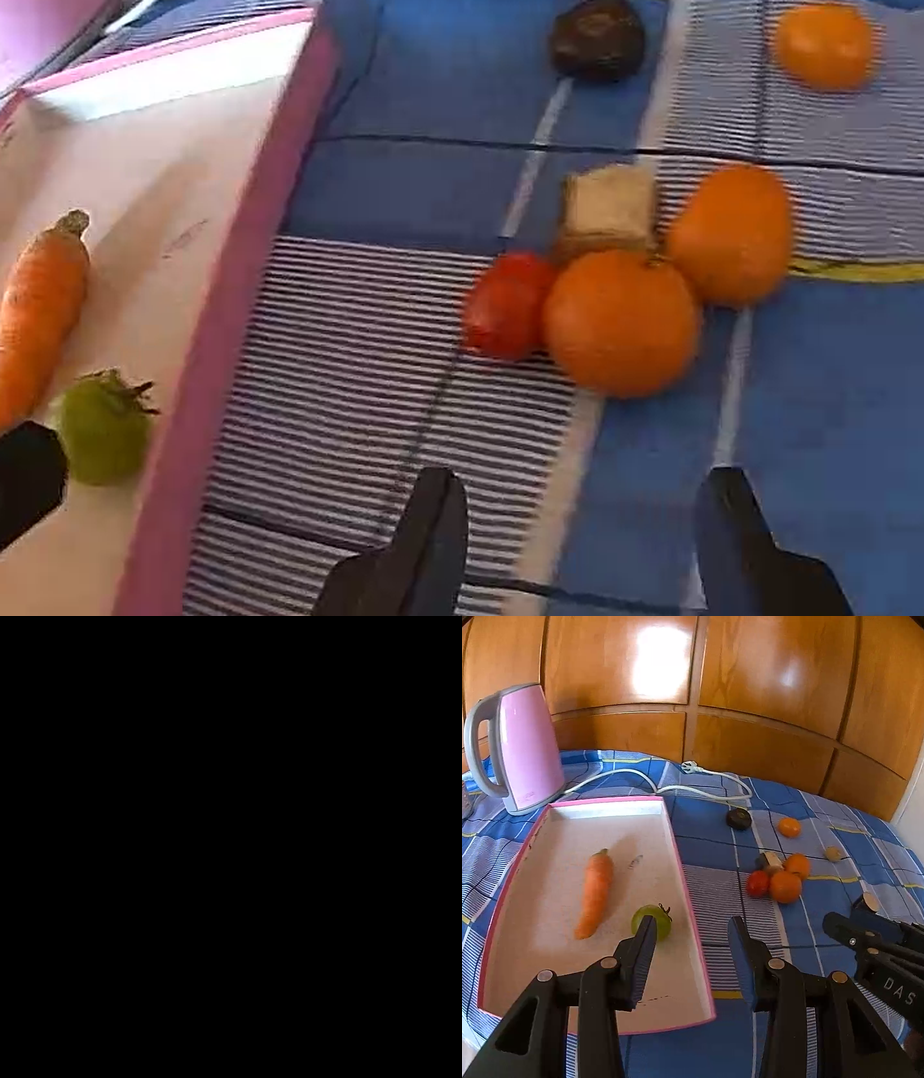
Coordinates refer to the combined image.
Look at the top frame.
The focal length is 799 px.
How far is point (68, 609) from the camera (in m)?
0.17
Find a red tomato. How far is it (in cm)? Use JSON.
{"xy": [507, 306], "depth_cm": 21.0}
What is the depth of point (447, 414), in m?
0.21
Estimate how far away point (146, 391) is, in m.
0.22
